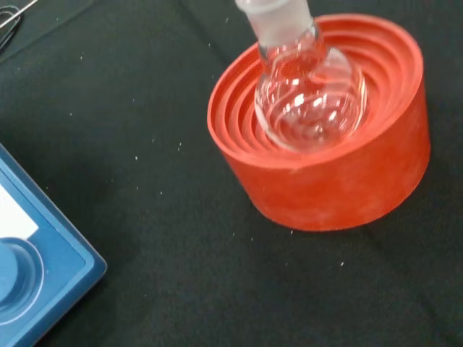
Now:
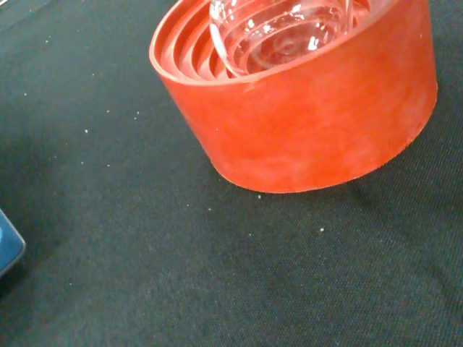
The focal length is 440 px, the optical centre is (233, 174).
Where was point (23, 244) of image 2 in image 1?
[105, 265]
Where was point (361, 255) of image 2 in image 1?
[371, 285]
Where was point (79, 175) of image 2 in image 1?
[137, 200]
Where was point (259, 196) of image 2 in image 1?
[291, 232]
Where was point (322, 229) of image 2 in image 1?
[342, 263]
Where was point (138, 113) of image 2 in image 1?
[181, 144]
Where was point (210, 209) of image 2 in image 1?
[252, 239]
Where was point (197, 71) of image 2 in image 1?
[243, 133]
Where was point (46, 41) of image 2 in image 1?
[81, 57]
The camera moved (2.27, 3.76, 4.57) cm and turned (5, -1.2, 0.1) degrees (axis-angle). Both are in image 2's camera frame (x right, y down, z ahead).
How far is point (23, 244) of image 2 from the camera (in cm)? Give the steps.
Same point in image 1: (105, 265)
Lens distortion: small
Without the rotation = (105, 265) rotated by (-5, 1.2, -0.1) degrees = (112, 305)
Disparity in x = 112 - 23 = 89 px
Pixels from centre = 112 - 233 = -121 px
Depth = (focal length * move right - pixels from centre * move ahead) / disparity = (440 * 2.27 - (-121) * 4.57) / 89 = (998.8 - (-552.97)) / 89 = 1551.77 / 89 = 17.4 cm
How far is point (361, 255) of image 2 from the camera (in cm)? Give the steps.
Same point in image 1: (371, 285)
Lens distortion: small
Without the rotation = (371, 285) rotated by (-5, 1.2, -0.1) degrees = (385, 328)
Disparity in y = 328 - 255 = 73 px
Pixels from centre = 328 - 174 = 154 px
Depth = (focal length * move down - pixels from centre * move ahead) / disparity = (440 * 3.76 - 154 * 4.57) / 73 = (1654.4 - 703.78) / 73 = 950.62 / 73 = 13.0 cm
